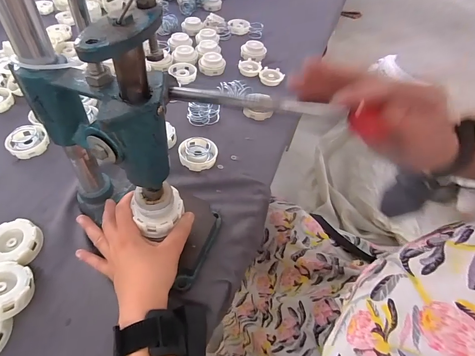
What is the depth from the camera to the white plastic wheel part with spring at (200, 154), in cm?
47.8
